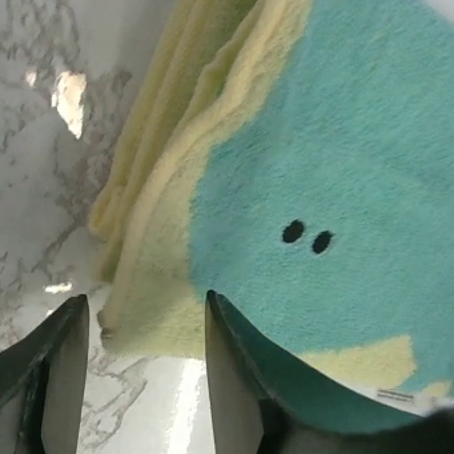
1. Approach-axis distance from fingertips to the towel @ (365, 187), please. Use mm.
37 millimetres
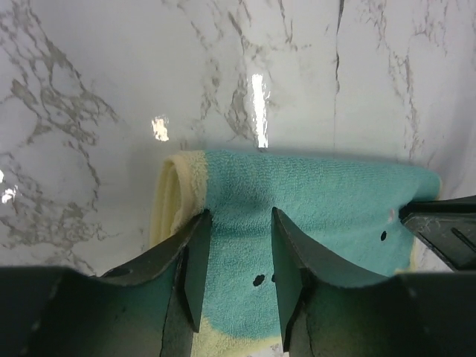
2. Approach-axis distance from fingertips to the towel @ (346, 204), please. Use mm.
32 millimetres
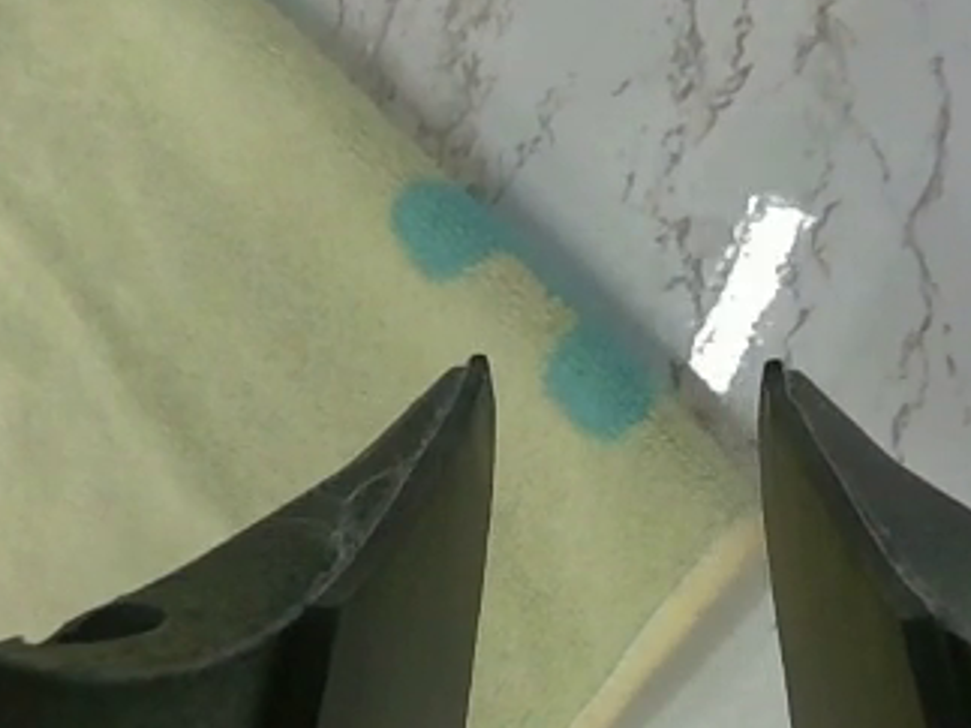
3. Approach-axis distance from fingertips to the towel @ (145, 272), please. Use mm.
91 millimetres
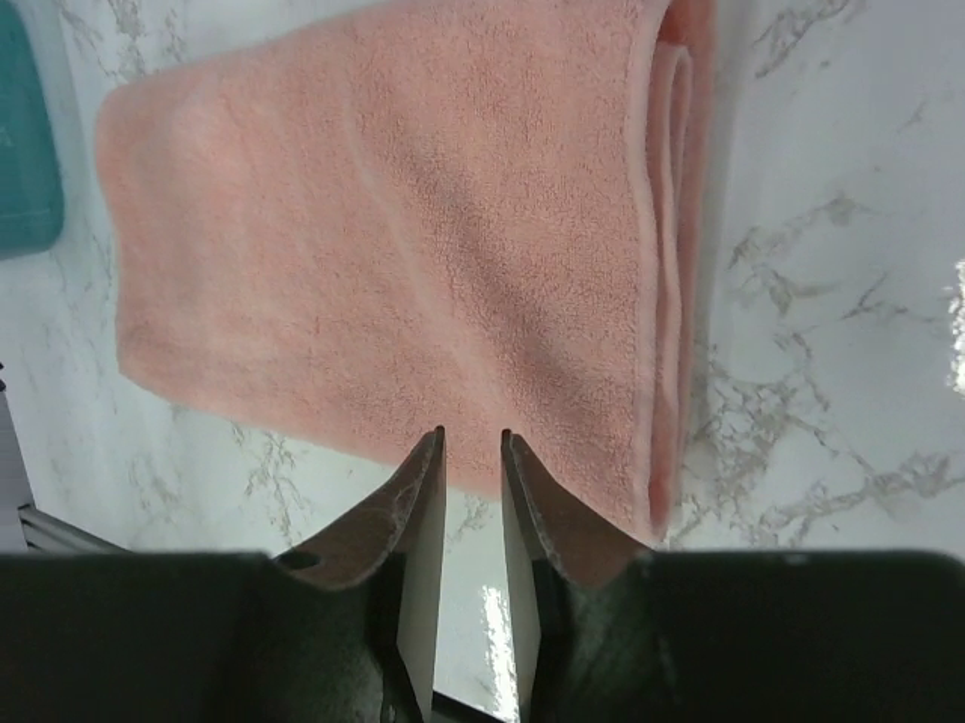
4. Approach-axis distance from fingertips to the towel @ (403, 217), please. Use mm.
114 millimetres
